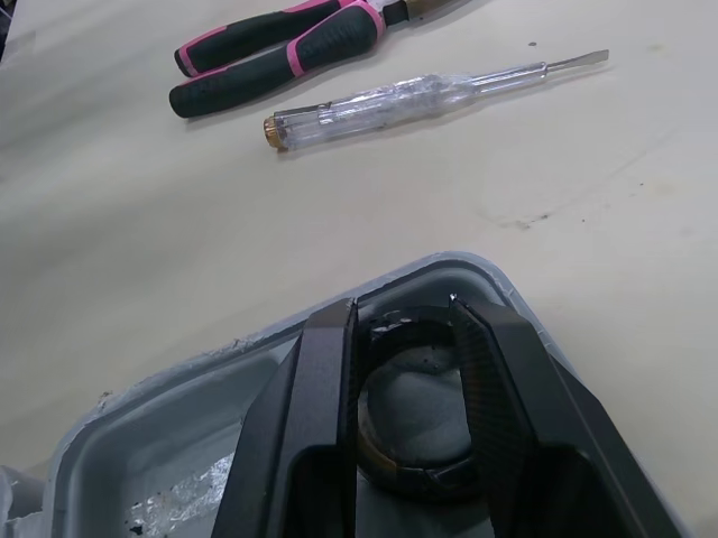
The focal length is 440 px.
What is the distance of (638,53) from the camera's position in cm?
16.7

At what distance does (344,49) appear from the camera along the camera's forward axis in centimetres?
20.3

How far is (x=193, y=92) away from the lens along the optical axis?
8.09 inches

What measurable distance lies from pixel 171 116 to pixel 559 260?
0.676 ft

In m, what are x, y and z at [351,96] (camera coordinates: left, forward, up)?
(0.004, 0.185, 0.072)

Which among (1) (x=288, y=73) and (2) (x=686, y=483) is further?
(1) (x=288, y=73)

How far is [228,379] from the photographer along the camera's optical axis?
0.115m

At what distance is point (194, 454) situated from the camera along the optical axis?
116 mm

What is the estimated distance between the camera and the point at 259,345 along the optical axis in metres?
0.111

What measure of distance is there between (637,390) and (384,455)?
0.201 ft

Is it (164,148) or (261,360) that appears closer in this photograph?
(261,360)

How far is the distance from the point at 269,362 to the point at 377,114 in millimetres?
111

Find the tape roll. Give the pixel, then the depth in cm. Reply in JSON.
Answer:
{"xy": [392, 470], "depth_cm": 9.0}

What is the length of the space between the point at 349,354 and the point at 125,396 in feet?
0.238

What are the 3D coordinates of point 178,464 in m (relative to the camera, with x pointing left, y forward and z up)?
(0.048, 0.116, -0.051)

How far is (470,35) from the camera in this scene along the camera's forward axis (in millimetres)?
203

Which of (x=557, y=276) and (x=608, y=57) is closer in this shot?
(x=557, y=276)

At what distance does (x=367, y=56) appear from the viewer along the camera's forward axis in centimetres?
21.5
